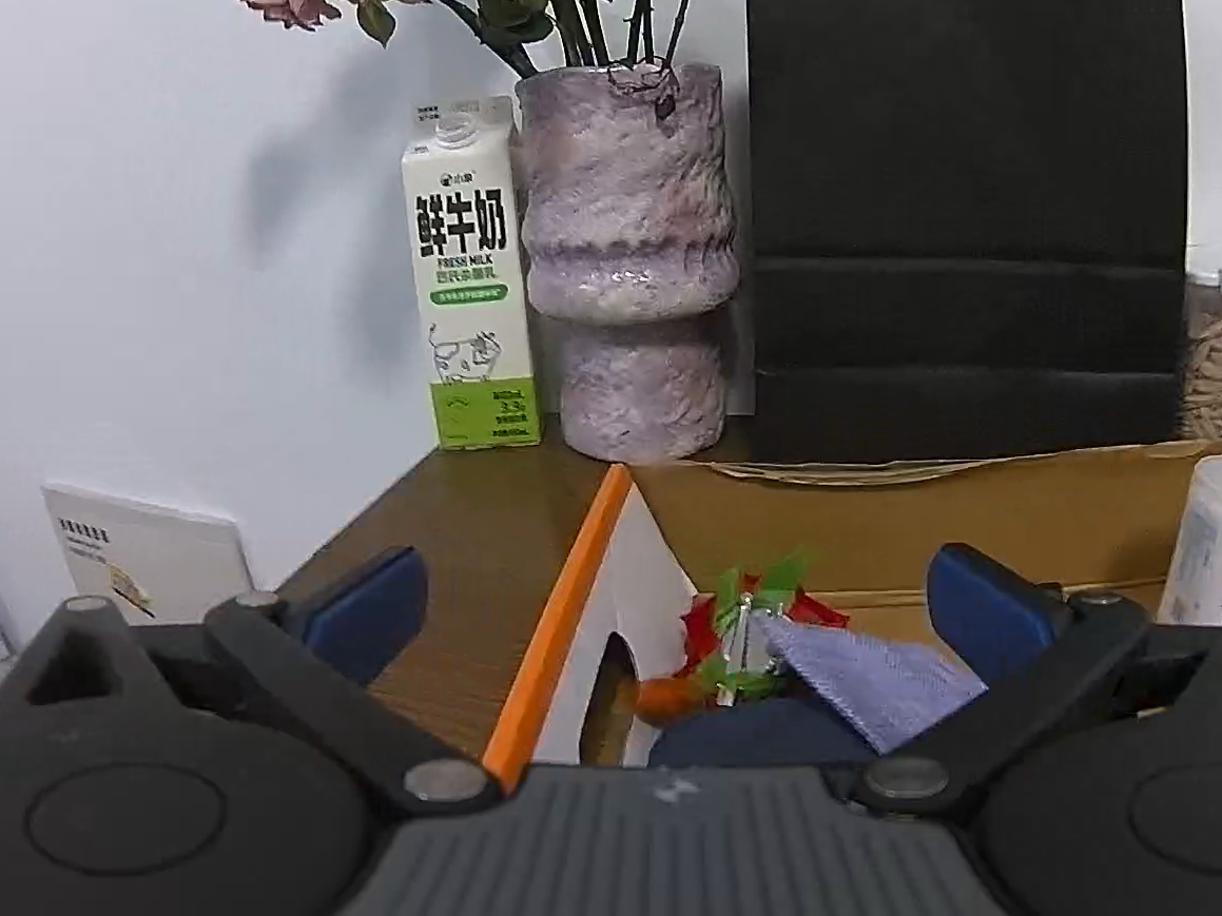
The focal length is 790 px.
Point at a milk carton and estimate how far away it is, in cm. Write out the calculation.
Location: (476, 285)
Endpoints: (454, 102), (484, 447)
Span in pixels = √((484 − 454)² + (447 − 102)²) = 346 px
Physical span ≈ 23.5 cm
Depth = focal length × physical span / span in pixels = 790 × 23.5 / 346 = 53.7 cm
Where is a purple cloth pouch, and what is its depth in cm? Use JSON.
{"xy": [866, 680], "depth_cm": 22.6}
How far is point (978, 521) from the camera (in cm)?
31.1
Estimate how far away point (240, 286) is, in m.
0.67
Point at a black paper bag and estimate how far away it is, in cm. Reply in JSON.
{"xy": [966, 179], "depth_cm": 41.1}
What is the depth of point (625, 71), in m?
0.42
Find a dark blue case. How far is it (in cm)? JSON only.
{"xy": [750, 738], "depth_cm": 20.6}
